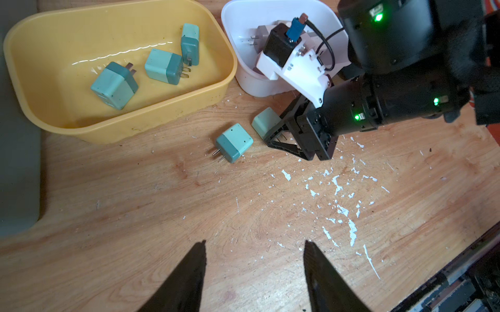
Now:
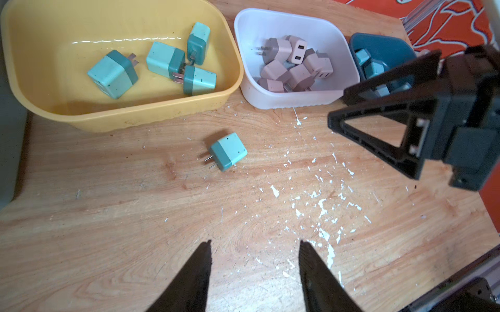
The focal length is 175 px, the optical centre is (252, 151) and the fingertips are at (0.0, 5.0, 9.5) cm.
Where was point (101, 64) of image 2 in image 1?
[102, 77]
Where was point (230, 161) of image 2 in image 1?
[237, 151]
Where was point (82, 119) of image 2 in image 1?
[91, 130]
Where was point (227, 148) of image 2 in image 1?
[233, 139]
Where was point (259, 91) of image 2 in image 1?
[255, 78]
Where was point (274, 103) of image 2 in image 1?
[272, 89]
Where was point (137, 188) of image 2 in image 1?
[152, 191]
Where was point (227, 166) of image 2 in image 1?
[235, 157]
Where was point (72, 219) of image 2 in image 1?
[95, 229]
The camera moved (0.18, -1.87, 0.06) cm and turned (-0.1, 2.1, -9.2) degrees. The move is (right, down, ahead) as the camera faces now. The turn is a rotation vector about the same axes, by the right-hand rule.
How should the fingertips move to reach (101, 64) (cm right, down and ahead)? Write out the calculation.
Match in image 1: (102, 77)
Lens distortion: small, but non-square pixels can throw off triangulation
Estimated depth ~ 21.6 cm
Right of the camera ~ -18.7 cm
Down from the camera ~ -10.0 cm
From the fingertips = (right, down, depth) - fingertips = (-18.7, -10.0, 21.6) - (0.0, 5.0, 9.5) = (-18.7, -15.0, 12.1) cm
Between the fingers? no
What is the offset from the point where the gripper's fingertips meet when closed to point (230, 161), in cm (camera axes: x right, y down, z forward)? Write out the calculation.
Match in image 1: (237, 151)
Lens distortion: small, but non-square pixels can throw off triangulation
Estimated depth ~ 25.6 cm
Right of the camera = (x - centre x) * depth / focal length = (230 - 252) * 25.6 / 175 = -3.2 cm
Down from the camera = (y - centre y) * depth / focal length = (161 - 151) * 25.6 / 175 = 1.5 cm
From the fingertips = (right, down, depth) - fingertips = (-3.2, 1.5, 25.6) - (0.0, 5.0, 9.5) = (-3.2, -3.5, 16.1) cm
Between the fingers? no
